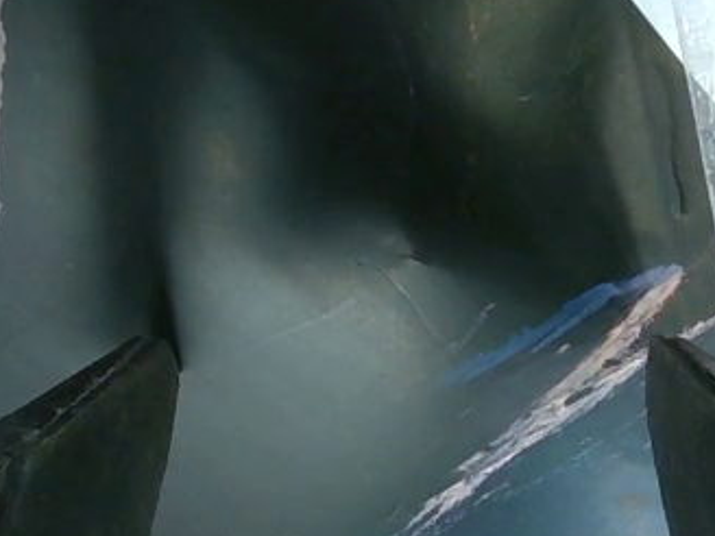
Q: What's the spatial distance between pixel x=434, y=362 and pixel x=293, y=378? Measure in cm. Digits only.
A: 2.4
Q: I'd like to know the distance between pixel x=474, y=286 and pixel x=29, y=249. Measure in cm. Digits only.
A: 6.9
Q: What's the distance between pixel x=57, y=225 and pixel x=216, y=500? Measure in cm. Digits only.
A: 5.9
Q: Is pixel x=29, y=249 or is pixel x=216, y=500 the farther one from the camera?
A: pixel x=216, y=500
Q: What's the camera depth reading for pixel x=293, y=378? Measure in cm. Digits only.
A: 16.0
